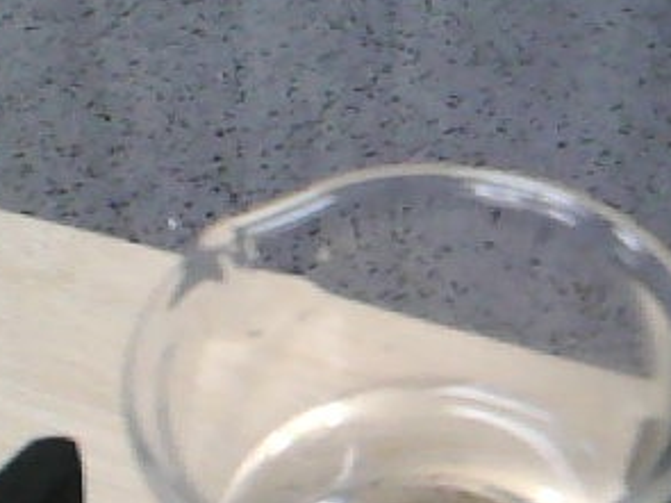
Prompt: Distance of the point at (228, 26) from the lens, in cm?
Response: 30.7cm

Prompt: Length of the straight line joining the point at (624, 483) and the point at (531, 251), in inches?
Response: 0.8in

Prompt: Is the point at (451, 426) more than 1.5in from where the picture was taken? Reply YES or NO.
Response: YES

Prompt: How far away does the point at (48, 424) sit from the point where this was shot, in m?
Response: 0.170m

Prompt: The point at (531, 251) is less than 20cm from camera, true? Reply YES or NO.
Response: YES

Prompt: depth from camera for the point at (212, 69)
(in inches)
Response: 11.3in

